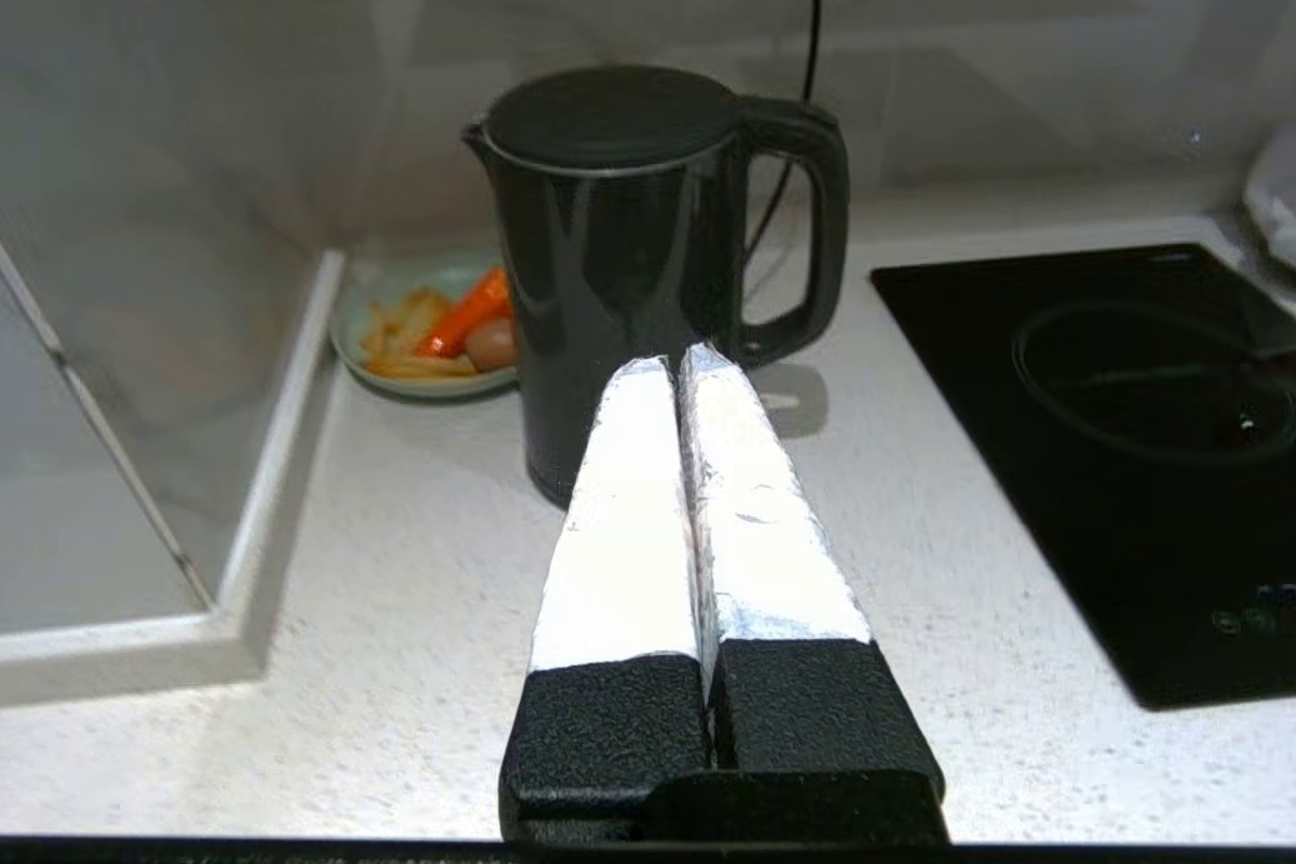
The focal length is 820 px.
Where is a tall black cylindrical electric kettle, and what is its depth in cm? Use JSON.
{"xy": [614, 146], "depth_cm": 37.8}
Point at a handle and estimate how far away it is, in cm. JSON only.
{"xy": [791, 130], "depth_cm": 40.0}
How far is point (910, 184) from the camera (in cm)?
75.2
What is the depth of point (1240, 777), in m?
0.387
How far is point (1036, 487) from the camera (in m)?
0.524
